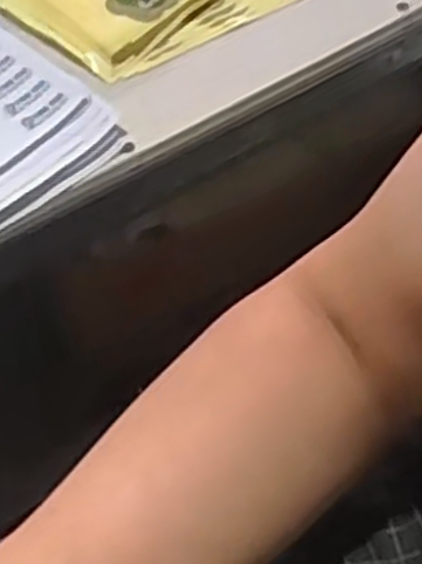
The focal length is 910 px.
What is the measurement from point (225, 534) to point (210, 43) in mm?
408

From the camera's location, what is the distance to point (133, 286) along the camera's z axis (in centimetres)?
96.0

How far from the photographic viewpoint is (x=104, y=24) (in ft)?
2.16

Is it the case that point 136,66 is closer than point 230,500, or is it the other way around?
point 230,500

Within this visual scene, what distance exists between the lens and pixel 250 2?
68.8cm

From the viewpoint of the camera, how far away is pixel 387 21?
67.6 centimetres

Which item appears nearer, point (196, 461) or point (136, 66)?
point (196, 461)

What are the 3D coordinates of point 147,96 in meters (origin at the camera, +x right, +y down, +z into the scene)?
(-0.045, -0.130, 0.632)

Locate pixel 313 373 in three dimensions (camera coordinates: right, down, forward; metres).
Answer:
(0.042, 0.038, 0.383)

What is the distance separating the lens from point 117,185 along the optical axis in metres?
0.62

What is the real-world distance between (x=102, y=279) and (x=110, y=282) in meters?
0.01

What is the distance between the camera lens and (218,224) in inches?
37.36

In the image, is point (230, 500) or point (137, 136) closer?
point (230, 500)

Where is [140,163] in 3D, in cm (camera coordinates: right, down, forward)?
(-4.9, -8.1, 61.7)

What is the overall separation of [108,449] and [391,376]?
0.399ft

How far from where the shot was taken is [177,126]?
62.0cm

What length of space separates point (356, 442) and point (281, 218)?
1.980 feet

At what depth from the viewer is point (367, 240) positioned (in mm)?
383

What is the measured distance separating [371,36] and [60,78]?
23.1cm

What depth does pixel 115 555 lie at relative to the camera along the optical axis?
354 millimetres

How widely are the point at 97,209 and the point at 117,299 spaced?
0.33 m
